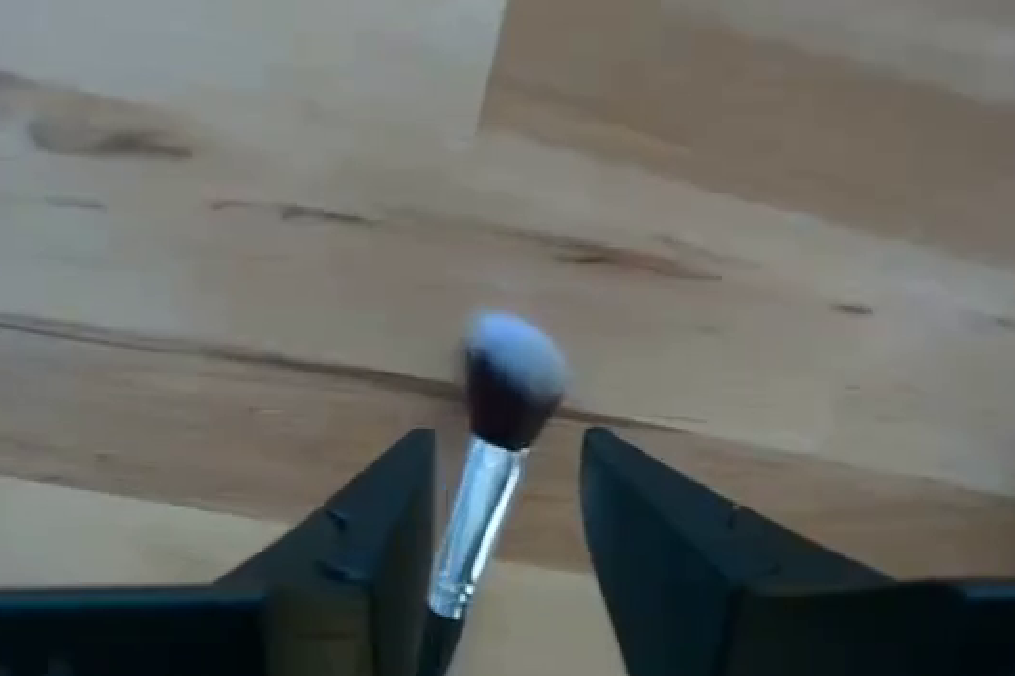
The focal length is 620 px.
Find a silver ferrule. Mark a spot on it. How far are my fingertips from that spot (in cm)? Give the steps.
Where the fingertips would meet: at (518, 452), depth ≈ 10.9 cm
Silver ferrule: at (495, 462), depth ≈ 14.4 cm
Ahead = object depth - fingertip depth = 14.4 - 10.9 = 3.5 cm
Right of the fingertips ≈ -0.2 cm
Down from the fingertips ≈ 0.8 cm
Total distance = √(ahead² + right² + down²) = √(3.5² + (-0.2)² + 0.8²) = 3.6 cm
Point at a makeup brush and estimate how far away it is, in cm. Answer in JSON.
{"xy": [516, 360], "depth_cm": 14.3}
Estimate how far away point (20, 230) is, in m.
0.129
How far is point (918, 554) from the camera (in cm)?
17.2
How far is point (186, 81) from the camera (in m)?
0.123
